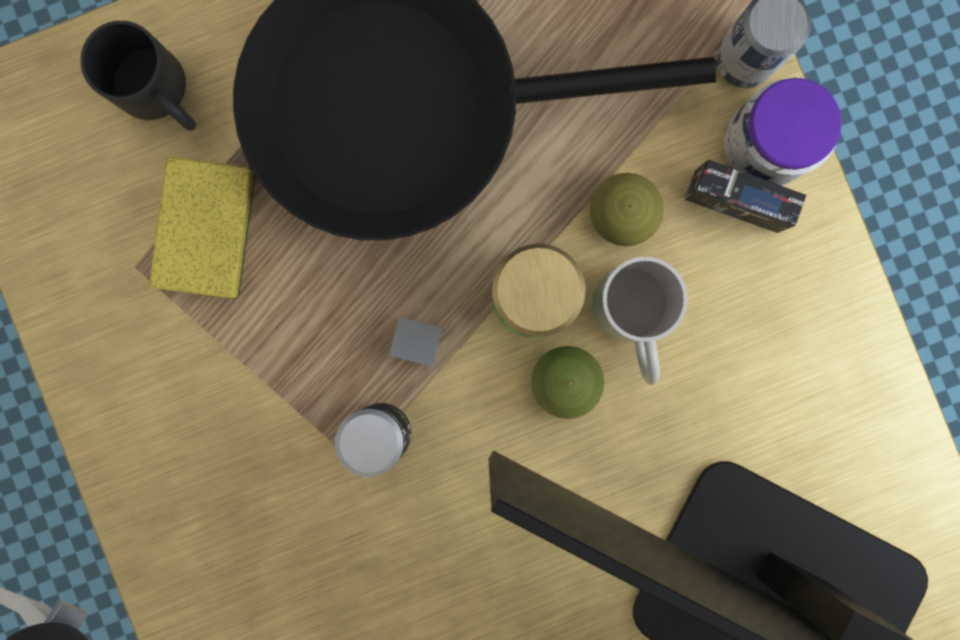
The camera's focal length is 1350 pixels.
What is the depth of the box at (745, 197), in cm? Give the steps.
True span ~ 9.4 cm
Endpoints: (692, 178), (798, 216)
Span in pixels = sqrt((798 - 692)**2 + (216 - 178)**2) = 113 px
Distance = focal length * true span / span in pixels = 1350 * 9.4 / 113 = 112.3 cm
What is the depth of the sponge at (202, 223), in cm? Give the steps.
True span ~ 11.3 cm
Endpoints: (193, 293), (211, 162)
Span in pixels = sqrt((211 - 193)**2 + (293 - 162)**2) = 132 px
Distance = focal length * true span / span in pixels = 1350 * 11.3 / 132 = 115.6 cm
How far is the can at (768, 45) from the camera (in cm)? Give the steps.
True span ~ 4.9 cm
Endpoints: (740, 16), (784, 61)
Span in pixels = sqrt((784 - 740)**2 + (61 - 16)**2) = 63 px
Distance = focal length * true span / span in pixels = 1350 * 4.9 / 63 = 105.0 cm
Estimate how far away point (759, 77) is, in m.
1.137
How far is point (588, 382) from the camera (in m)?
1.130
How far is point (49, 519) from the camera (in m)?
1.884
